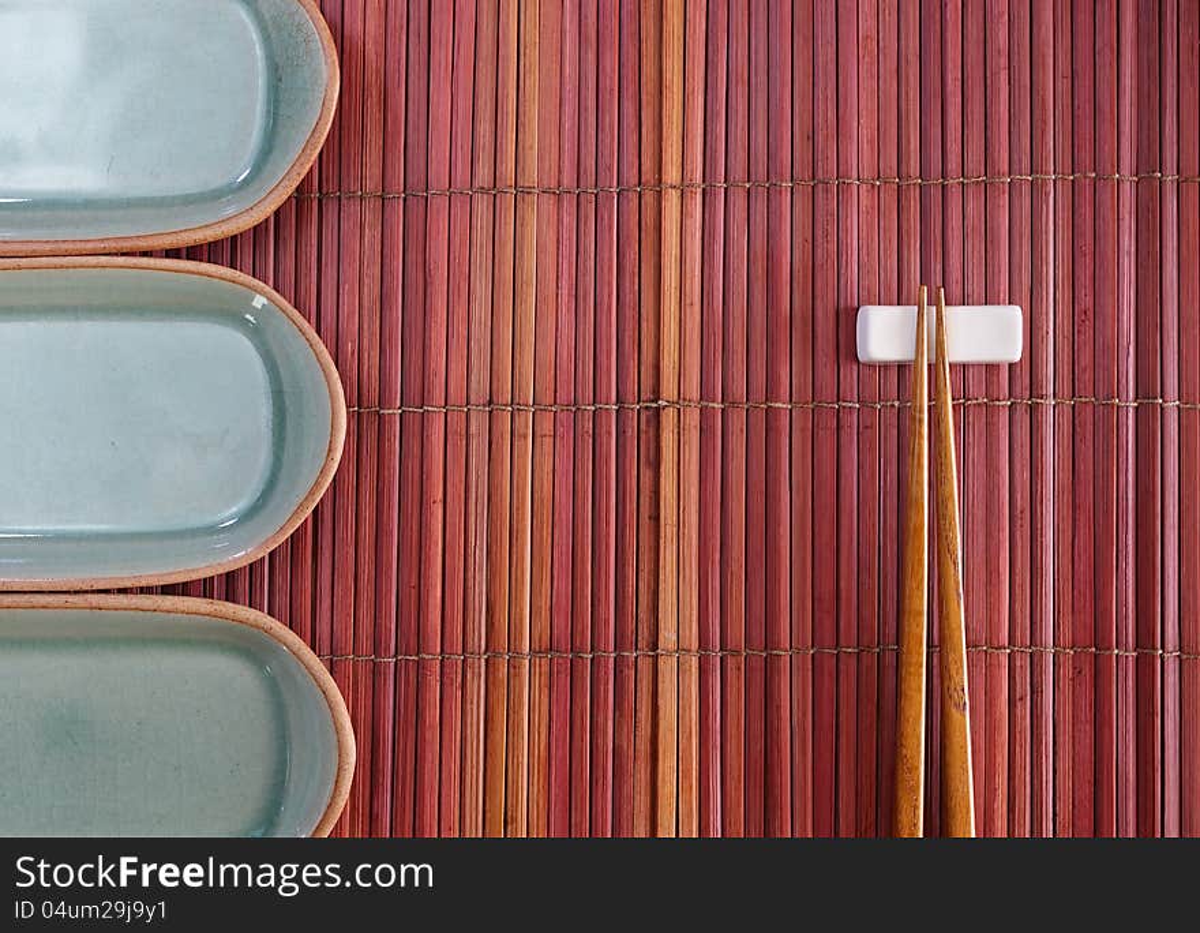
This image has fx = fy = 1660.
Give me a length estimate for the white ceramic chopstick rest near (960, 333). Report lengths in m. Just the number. 0.058
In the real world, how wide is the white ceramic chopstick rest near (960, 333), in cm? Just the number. 2.0
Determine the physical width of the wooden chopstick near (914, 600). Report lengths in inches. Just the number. 0.3
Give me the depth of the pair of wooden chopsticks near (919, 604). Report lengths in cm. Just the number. 57.4
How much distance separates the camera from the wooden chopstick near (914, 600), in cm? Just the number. 57.5
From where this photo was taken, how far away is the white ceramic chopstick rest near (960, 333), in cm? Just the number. 59.3
